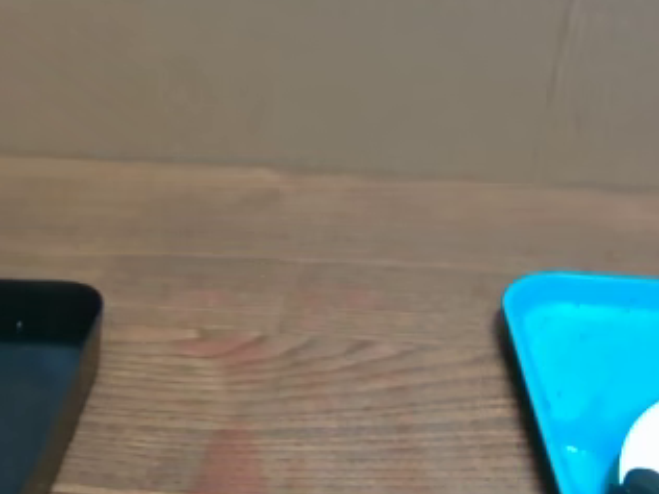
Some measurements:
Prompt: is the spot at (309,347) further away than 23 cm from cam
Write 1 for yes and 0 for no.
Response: 1

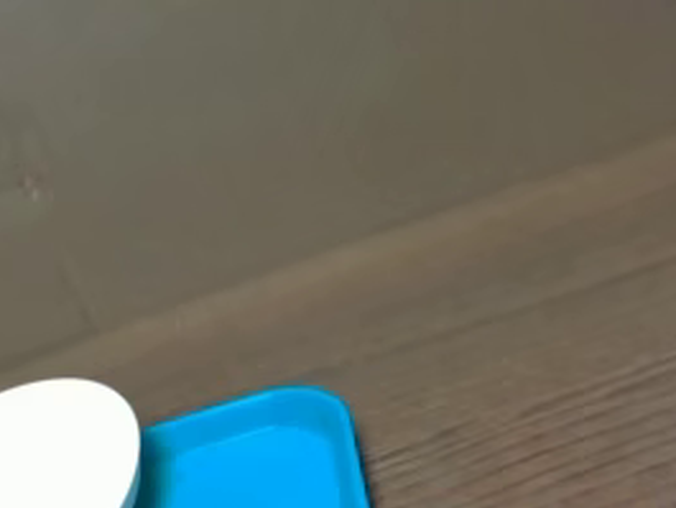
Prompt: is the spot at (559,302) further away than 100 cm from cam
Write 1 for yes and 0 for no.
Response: 0

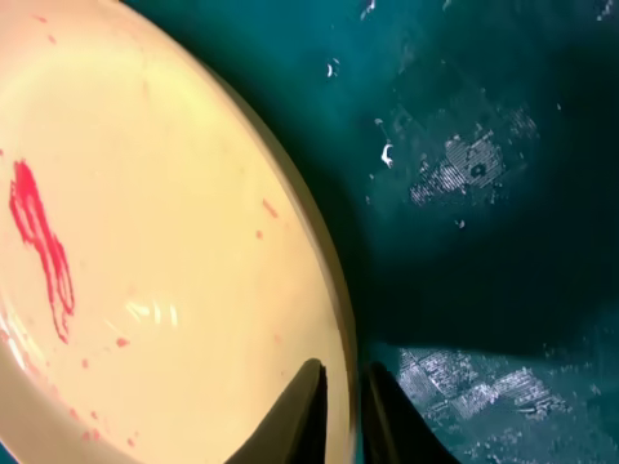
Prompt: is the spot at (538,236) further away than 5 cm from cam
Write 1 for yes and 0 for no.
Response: 1

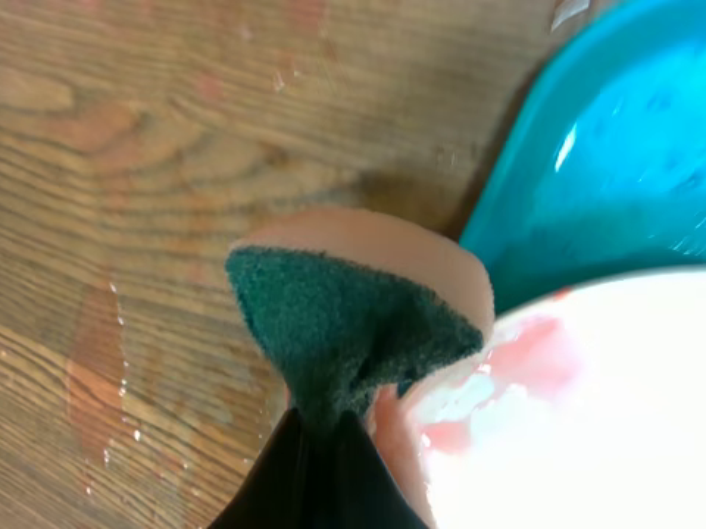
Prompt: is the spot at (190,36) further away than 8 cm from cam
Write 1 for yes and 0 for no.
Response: 1

